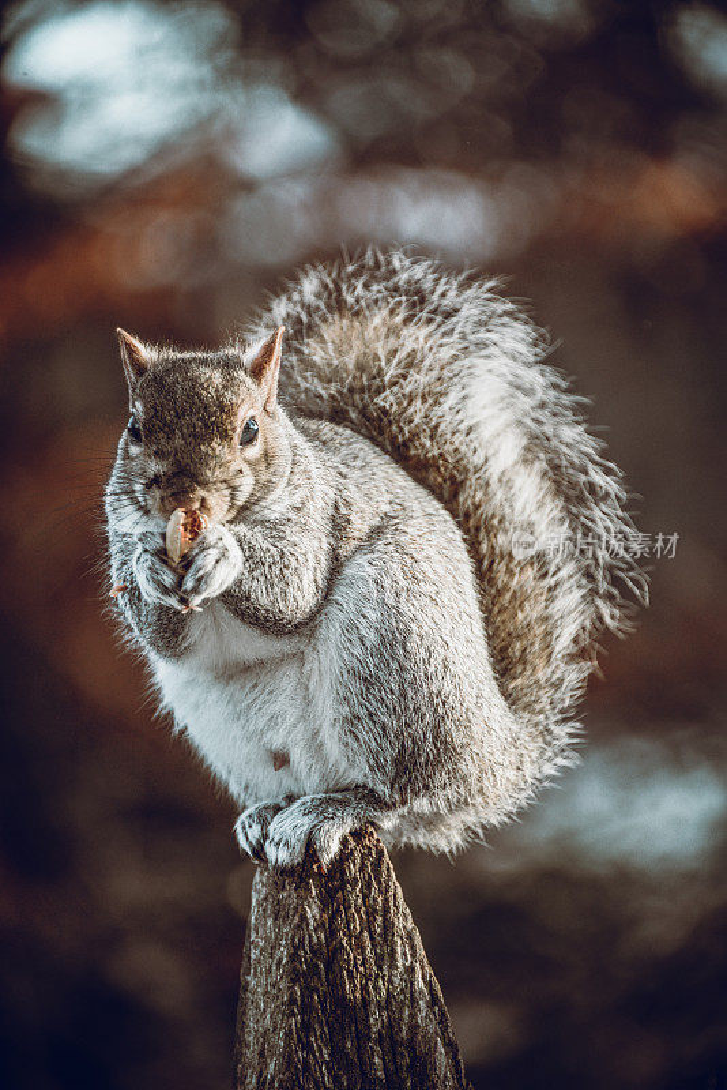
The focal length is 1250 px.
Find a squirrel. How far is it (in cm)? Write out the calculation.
Location: (372, 555)
Edge pixels: (345, 260), (394, 844)
Size in the image = √((394 − 345)² + (844 − 260)²) = 586 px
Real size ≈ 20.5 cm
Depth = focal length × real size ÷ size in the image = 1250 × 20.5 ÷ 586 = 43.7 cm
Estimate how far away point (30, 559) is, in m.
0.540
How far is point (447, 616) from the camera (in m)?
0.426
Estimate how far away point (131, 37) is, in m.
0.524
